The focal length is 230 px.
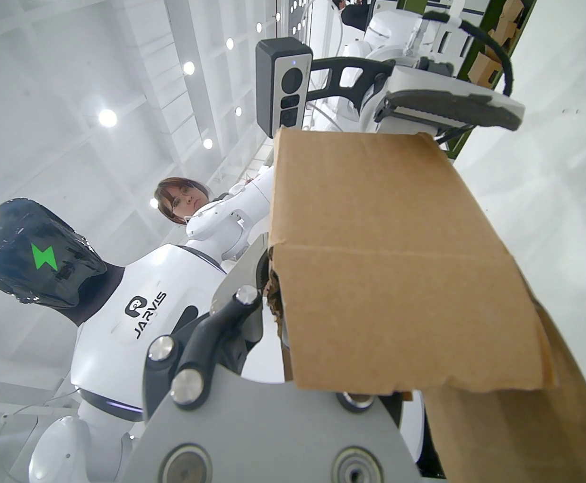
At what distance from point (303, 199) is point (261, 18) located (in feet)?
24.998

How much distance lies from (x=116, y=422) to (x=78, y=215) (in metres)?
4.118

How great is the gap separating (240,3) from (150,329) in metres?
6.845

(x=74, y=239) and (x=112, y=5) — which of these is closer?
(x=74, y=239)

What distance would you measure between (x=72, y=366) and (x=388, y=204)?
51.0 centimetres

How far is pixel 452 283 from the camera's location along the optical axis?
0.066 metres

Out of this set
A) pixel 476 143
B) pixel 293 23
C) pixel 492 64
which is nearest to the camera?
pixel 476 143

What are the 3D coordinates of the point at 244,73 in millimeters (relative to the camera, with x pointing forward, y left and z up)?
(5223, 1199, 4162)

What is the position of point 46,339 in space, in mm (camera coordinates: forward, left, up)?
(3049, 3783, -1526)

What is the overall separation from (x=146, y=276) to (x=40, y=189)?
3.905 meters

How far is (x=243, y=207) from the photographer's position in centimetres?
52.5

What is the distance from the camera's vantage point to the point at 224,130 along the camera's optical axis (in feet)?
17.195

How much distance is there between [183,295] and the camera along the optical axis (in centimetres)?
35.5

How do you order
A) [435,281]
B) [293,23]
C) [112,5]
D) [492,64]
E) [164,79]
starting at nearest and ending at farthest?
1. [435,281]
2. [492,64]
3. [112,5]
4. [164,79]
5. [293,23]

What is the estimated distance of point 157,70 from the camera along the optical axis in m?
3.491

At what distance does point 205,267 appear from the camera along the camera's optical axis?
414 mm

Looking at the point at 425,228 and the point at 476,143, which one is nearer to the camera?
the point at 425,228

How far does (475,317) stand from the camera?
0.202 feet

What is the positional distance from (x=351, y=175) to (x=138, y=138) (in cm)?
487.7

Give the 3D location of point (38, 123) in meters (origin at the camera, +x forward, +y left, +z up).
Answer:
(2.401, 3.246, 1.505)

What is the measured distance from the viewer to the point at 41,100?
7.724 ft

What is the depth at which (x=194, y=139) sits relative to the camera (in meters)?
4.561

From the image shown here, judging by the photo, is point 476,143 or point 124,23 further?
point 124,23
